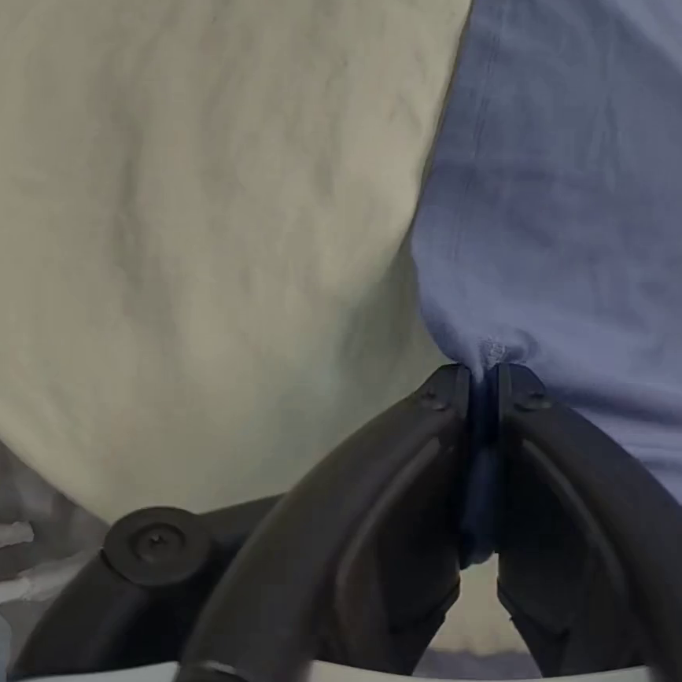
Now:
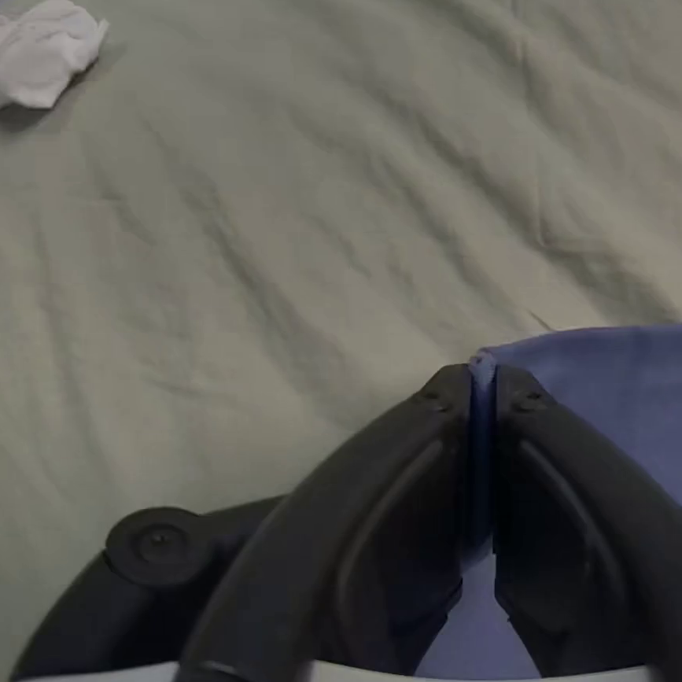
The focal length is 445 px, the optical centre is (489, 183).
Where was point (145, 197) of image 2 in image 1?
out of view
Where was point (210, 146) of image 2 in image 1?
out of view
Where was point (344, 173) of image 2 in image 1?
out of view
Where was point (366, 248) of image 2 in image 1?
out of view
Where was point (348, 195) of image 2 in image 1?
out of view
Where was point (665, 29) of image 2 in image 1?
out of view
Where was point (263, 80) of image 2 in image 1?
out of view
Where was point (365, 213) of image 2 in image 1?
out of view
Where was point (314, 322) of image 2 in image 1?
out of view
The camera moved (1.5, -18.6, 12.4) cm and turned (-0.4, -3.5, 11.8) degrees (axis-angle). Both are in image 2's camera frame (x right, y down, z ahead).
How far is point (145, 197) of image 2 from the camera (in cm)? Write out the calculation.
Match in image 1: out of view, so can't triangulate
Depth by eye ≈ 20.5 cm
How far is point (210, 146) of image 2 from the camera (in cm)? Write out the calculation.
Match in image 1: out of view, so can't triangulate
Depth by eye ≈ 22.3 cm
